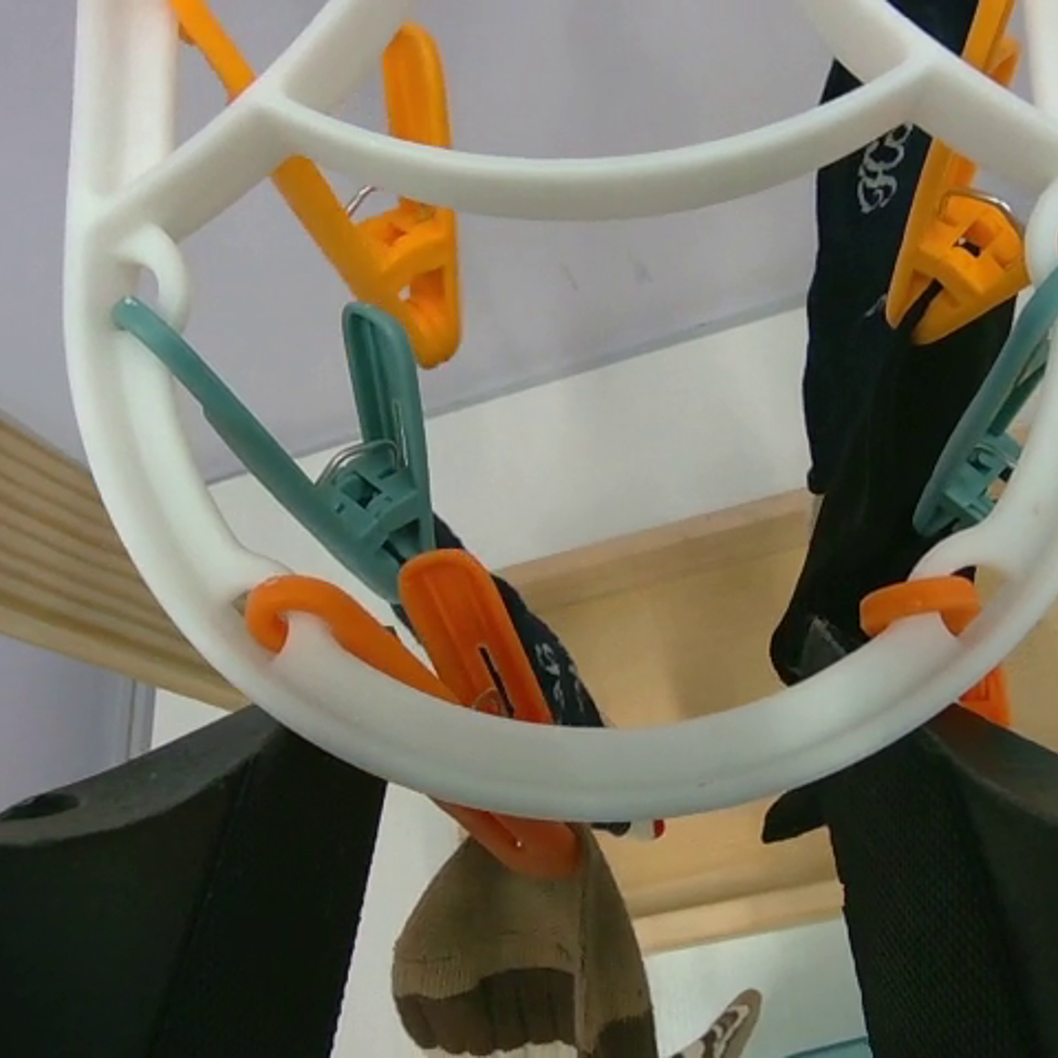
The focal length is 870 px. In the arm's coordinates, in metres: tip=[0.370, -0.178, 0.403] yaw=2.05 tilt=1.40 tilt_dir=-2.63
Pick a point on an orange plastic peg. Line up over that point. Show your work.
Orange plastic peg: pixel (474, 638)
Going straight down, the gripper lands at: (765, 890)
Error right in the image ≈ -0.005 m
Error up in the image ≈ -0.016 m, after correcting for the viewing angle (in raw pixels, the point is above the landing spot)
Image right, in the arm's axes = (cos(yaw), sin(yaw)) = (cos(2.05), sin(2.05)) = (-0.461, 0.887)
Image up, in the arm's axes = (-sin(yaw), cos(yaw)) = (-0.887, -0.461)
Move = error right × image right + error up × image up = -0.005 × (-0.461, 0.887) + (-0.016) × (-0.887, -0.461) = (0.016, 0.003) m
Goal = tip + move = (0.370, -0.178) + (0.016, 0.003) = (0.386, -0.175) m
Distance to move = √(0.016² + 0.003²) = 0.016 m
Lined up before moving (within 0.02 m)? 0.016 < 0.02, so yes
